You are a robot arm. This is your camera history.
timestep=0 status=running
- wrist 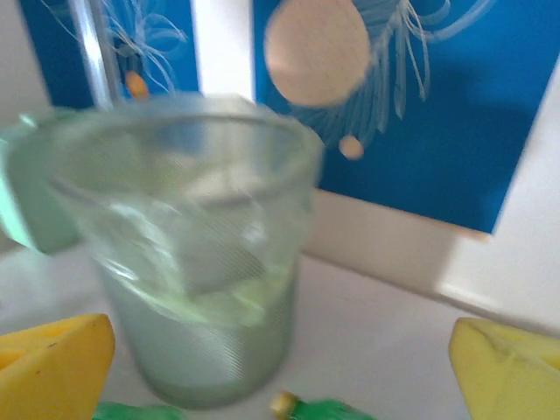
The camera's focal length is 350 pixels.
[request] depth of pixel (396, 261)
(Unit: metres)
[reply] 0.591m
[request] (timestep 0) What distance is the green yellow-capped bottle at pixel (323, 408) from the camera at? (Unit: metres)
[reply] 0.347m
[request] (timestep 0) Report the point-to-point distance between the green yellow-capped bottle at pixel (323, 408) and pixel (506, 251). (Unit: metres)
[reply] 0.347m
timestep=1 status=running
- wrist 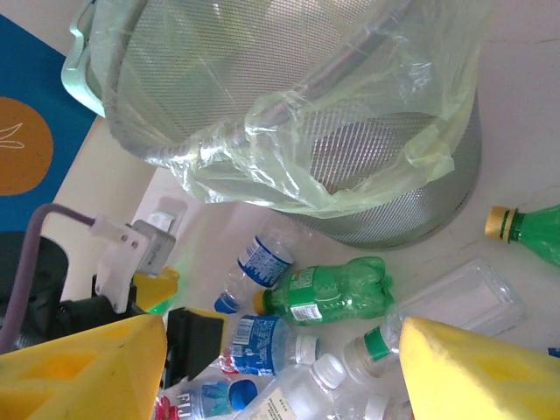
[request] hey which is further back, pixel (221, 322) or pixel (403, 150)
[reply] Pixel (221, 322)
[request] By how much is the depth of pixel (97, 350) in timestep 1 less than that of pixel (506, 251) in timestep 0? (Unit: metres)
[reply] 0.420m
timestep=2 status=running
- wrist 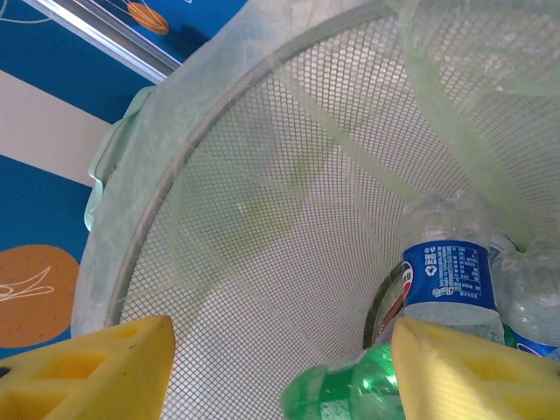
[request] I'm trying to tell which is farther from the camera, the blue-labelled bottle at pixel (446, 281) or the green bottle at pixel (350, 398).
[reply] The blue-labelled bottle
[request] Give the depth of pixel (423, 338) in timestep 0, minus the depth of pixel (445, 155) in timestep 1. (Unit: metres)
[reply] 0.271m
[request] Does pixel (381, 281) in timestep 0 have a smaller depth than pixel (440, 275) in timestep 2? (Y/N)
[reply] N
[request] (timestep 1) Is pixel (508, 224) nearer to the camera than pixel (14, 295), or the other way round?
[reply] Pixel (14, 295)
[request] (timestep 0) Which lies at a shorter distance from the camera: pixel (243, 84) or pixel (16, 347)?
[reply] Pixel (16, 347)
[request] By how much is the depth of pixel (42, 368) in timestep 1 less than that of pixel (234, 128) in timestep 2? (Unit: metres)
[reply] 0.140m
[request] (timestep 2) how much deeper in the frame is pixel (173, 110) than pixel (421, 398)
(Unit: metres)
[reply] 0.125m
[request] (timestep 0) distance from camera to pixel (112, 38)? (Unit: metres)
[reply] 0.726m
